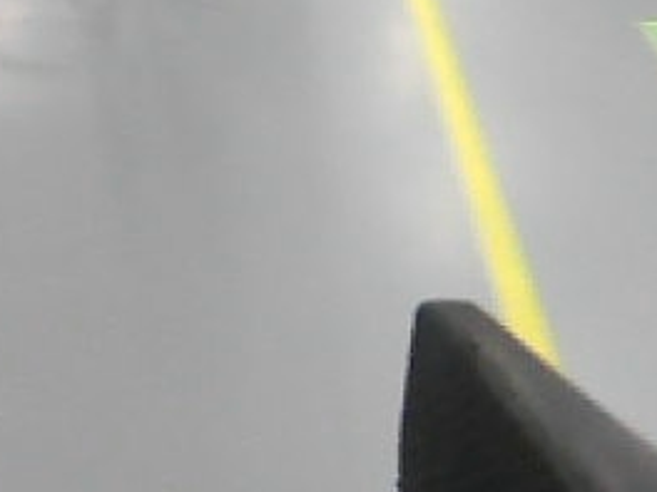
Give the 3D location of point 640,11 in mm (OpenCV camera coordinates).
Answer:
(717, -550, 2959)

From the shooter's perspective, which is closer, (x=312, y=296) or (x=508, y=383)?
(x=508, y=383)

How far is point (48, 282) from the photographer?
1.819m

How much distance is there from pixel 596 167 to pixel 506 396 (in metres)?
2.232

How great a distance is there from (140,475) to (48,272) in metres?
0.440

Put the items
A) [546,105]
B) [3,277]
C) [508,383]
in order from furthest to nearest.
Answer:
[546,105] → [3,277] → [508,383]

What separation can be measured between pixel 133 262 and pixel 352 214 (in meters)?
0.392

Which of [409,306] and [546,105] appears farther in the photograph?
[546,105]

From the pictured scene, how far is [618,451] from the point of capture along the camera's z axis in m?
0.104

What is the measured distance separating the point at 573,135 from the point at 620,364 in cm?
67.6

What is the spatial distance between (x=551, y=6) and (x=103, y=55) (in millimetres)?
1082

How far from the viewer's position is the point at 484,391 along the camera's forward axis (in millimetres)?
114

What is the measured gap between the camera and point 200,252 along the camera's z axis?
192.8 centimetres

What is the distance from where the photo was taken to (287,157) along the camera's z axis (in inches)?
86.60

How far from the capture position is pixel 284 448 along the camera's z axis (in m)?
1.593

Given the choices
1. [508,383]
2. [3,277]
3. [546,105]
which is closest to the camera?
[508,383]

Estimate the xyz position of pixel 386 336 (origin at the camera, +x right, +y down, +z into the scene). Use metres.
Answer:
(0.080, 0.126, 1.804)

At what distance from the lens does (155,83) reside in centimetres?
239.9

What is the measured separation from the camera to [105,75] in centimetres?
240.0

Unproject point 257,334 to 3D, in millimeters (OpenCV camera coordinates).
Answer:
(-101, 125, 1776)

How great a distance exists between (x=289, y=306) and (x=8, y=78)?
0.880 meters

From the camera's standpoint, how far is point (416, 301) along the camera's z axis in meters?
1.852
